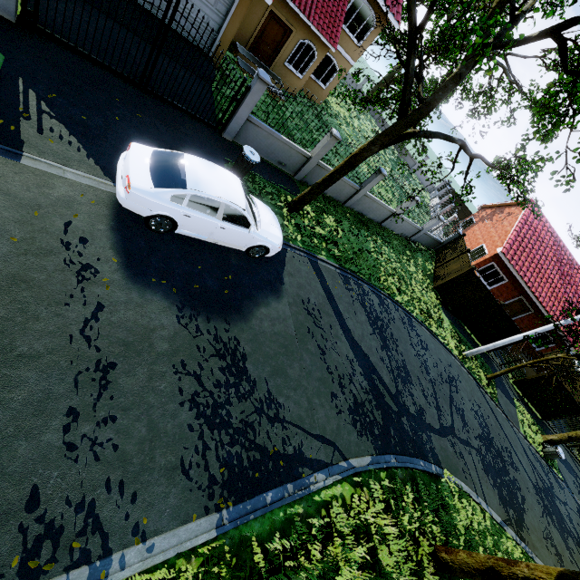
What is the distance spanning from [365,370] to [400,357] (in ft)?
9.00

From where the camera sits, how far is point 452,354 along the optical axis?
51.7 ft

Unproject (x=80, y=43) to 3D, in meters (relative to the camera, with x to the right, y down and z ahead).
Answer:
(-5.77, -6.80, 7.98)

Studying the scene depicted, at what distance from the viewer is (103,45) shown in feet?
28.0

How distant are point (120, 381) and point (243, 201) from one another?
189 inches

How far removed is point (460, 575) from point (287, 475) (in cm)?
513

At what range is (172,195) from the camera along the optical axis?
617cm

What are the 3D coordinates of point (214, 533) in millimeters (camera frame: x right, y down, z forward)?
(-1243, 3995, 4762)

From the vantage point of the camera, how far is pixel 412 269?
18.1m

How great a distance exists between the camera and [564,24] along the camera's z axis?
677 cm

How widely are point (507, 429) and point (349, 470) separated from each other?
1391cm

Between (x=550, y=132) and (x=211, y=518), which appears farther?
(x=550, y=132)

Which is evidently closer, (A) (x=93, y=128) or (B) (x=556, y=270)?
(A) (x=93, y=128)

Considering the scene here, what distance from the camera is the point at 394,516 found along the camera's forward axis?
288 inches

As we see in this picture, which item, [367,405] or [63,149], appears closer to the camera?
[63,149]

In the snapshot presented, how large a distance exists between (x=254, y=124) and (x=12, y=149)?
7.28m

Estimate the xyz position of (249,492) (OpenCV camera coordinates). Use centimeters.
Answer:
(-76, 380, 543)

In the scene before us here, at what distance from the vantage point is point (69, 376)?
4.48 meters

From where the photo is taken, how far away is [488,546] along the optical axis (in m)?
9.36

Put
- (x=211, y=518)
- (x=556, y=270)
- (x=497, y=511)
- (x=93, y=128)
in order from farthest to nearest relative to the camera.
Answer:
(x=556, y=270) > (x=497, y=511) > (x=93, y=128) > (x=211, y=518)

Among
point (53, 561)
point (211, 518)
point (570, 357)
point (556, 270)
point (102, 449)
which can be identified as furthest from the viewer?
point (556, 270)

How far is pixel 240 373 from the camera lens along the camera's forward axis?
21.3ft

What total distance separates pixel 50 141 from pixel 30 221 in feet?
7.18
